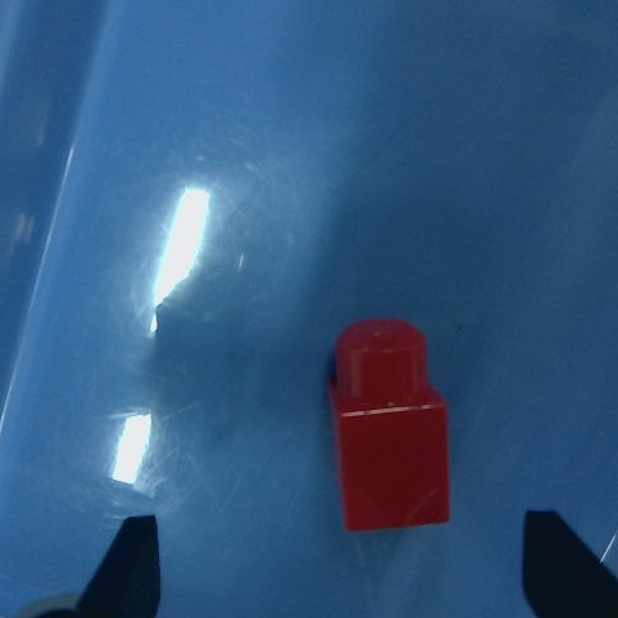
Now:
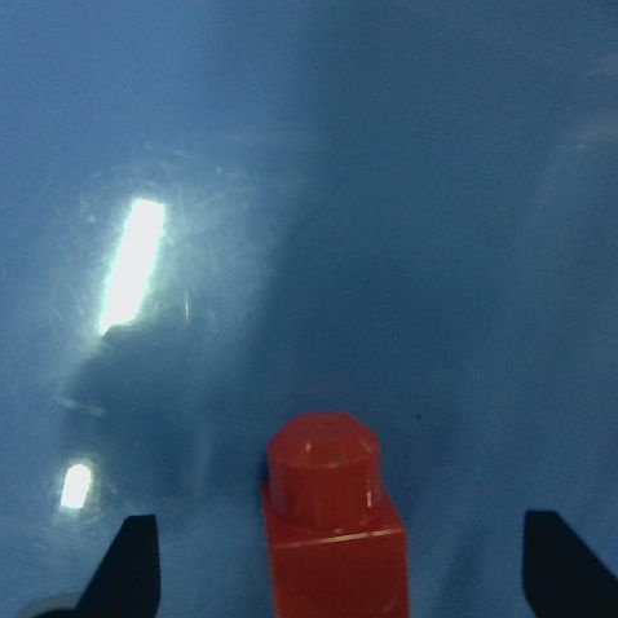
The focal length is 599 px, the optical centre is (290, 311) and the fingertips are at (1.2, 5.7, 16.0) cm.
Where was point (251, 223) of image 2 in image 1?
[323, 162]
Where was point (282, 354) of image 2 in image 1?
[346, 271]
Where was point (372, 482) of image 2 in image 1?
[419, 368]
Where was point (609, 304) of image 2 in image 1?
out of view
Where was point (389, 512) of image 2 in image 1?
[433, 393]
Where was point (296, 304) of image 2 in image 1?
[359, 229]
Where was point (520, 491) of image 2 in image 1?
[545, 396]
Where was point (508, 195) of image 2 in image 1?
[548, 151]
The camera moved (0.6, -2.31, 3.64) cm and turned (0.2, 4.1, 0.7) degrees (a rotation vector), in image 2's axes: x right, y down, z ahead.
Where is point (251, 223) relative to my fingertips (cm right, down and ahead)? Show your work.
In image 1: (323, 162)
Lens distortion: small
Without the rotation = (323, 162) rotated by (-0.2, -4.1, -0.7) degrees = (278, 164)
Disparity in y = 164 - 223 = -59 px
Pixels from centre = 164 - 311 = -147 px
Depth = (focal length * move down - pixels from centre * move ahead) / disparity = (599 * (-2.31) - (-147) * 3.64) / (-59) = (-1383.69 - (-535.08)) / (-59) = -848.61 / (-59) = 14.4 cm
Right of the camera = (x - centre x) * depth / focal length = (251 - 290) * 14.4 / 599 = -0.9 cm
Down from the camera = (y - centre y) * depth / focal length = (223 - 311) * 14.4 / 599 = -2.1 cm
From the fingertips = (right, down, depth) - fingertips = (-0.9, -2.1, 14.4) - (1.2, 5.7, 16.0) = (-2.1, -7.8, -1.6) cm
Is that point where the fingertips would close? no
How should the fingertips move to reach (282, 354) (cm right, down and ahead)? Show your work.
In image 1: (346, 271)
Lens distortion: small
Without the rotation = (346, 271) rotated by (-0.2, -4.1, -0.7) degrees = (302, 273)
Disparity in y = 273 - 354 = -81 px
Pixels from centre = 273 - 311 = -38 px
Depth = (focal length * move down - pixels from centre * move ahead) / disparity = (599 * (-2.31) - (-38) * 3.64) / (-81) = (-1383.69 - (-138.32)) / (-81) = -1245.37 / (-81) = 15.4 cm
Right of the camera = (x - centre x) * depth / focal length = (282 - 290) * 15.4 / 599 = -0.2 cm
Down from the camera = (y - centre y) * depth / focal length = (354 - 311) * 15.4 / 599 = 1.1 cm
From the fingertips = (right, down, depth) - fingertips = (-0.2, 1.1, 15.4) - (1.2, 5.7, 16.0) = (-1.4, -4.6, -0.6) cm
Is that point where the fingertips would close? no
